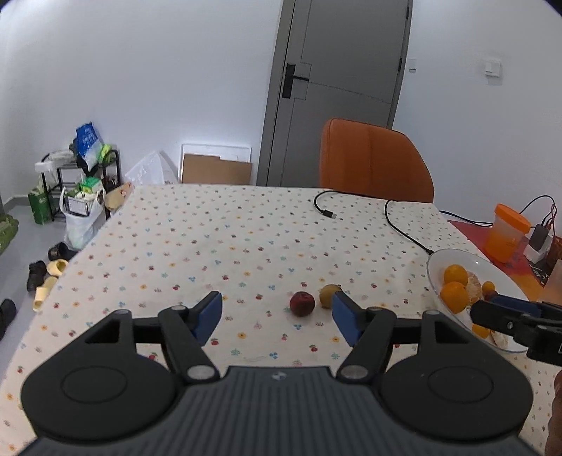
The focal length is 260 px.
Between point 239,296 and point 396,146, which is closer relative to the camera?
point 239,296

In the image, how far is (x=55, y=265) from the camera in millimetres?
1078

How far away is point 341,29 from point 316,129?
0.74 m

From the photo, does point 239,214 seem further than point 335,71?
No

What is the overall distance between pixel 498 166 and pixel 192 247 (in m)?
1.18

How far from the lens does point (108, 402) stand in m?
0.04

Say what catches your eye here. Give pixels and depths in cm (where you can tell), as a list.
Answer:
- patterned tabletop [246, 228]: 38.6 cm
- yellow-green fruit [329, 295]
- dark red fruit [302, 303]: 25.0 cm

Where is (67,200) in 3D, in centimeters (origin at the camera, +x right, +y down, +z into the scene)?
(-131.1, -21.1, 122.3)

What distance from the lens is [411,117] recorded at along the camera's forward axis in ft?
4.61

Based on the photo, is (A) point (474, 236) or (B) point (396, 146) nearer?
(A) point (474, 236)

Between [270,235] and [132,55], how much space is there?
5.579 feet

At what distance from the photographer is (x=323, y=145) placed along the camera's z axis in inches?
23.84

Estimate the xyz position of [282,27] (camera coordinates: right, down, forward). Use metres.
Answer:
(0.020, -1.272, 1.238)

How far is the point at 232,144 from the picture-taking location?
64.07 inches

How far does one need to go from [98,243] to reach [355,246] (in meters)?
0.37

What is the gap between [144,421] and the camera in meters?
0.04

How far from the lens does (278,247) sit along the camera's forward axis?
35.6 cm

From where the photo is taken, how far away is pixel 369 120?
160.9 cm
